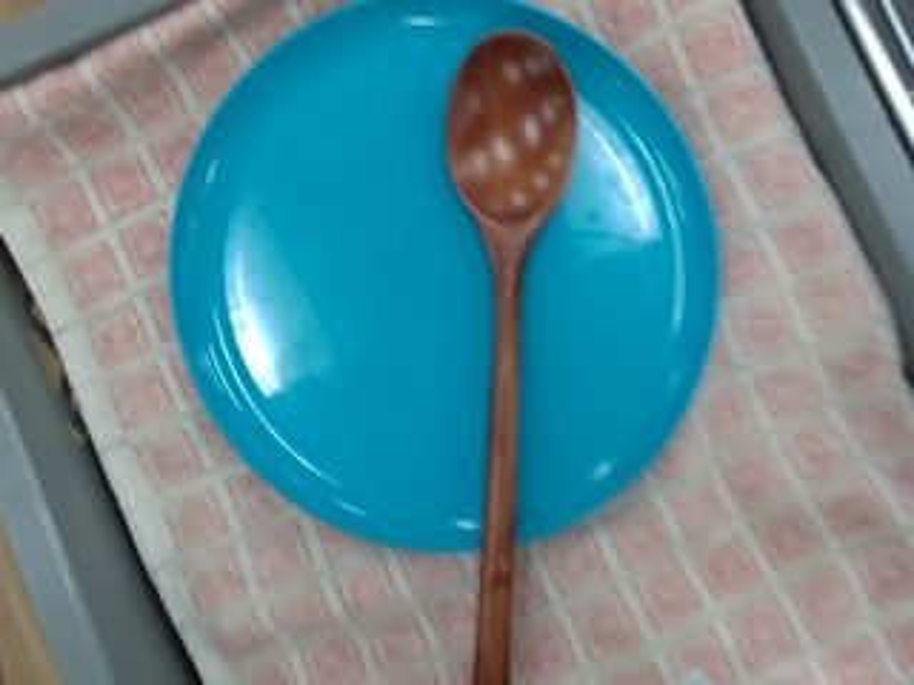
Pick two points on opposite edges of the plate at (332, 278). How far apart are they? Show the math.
True size ≈ 17.7 cm
Edge pixels: (172, 275), (718, 275)
Size in the image = 718 − 172 = 546 px
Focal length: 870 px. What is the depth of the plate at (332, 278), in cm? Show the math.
Distance = focal length × true size / size in the image = 870 × 17.7 / 546 = 28.2 cm
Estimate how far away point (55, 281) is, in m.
0.297
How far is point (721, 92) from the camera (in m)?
0.283
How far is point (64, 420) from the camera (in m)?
0.295
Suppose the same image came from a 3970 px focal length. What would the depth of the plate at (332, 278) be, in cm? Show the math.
Distance = focal length × true size / size in the image = 3970 × 17.7 / 546 = 128.7 cm
